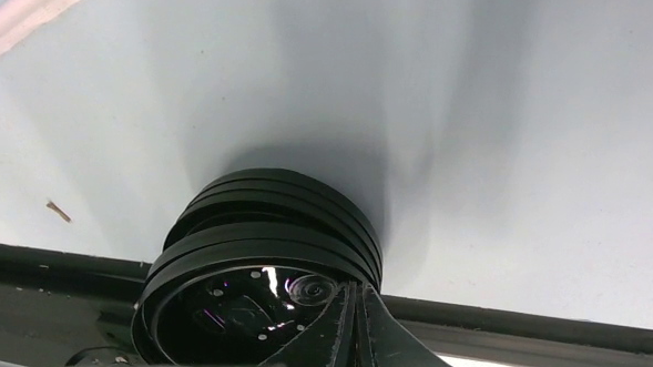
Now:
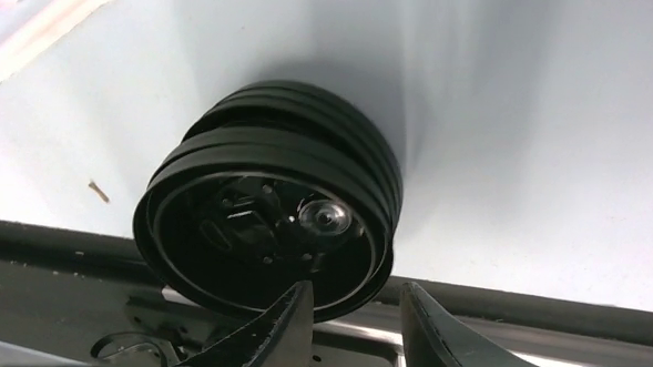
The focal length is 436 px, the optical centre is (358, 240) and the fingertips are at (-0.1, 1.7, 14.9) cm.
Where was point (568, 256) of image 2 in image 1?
[545, 277]
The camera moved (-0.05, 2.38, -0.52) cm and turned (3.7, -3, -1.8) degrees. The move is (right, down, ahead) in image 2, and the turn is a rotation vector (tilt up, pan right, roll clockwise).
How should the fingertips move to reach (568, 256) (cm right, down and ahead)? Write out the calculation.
Same point in image 1: (545, 277)
Lens distortion: small
Without the rotation = (545, 277) rotated by (-3.7, 3, 1.8) degrees = (573, 313)
Disparity in y = 313 - 256 = 57 px
Pixels from centre = 313 - 240 = 73 px
Depth = (focal length · move down - pixels from centre · move ahead) / disparity = (436 · 2.38 - 73 · (-0.52)) / 57 = (1037.68 - (-37.96)) / 57 = 1075.64 / 57 = 18.9 cm
Right of the camera = (x - centre x) · depth / focal length = (568 - 358) · 18.9 / 436 = 9.1 cm
Down from the camera = (y - centre y) · depth / focal length = (256 - 240) · 18.9 / 436 = 0.7 cm
Offset = (right, down, depth) - fingertips = (9.1, 0.7, 18.9) - (-0.1, 1.7, 14.9) = (9.2, -1.0, 4.0) cm
If I closed now, would that point be between the fingertips? no
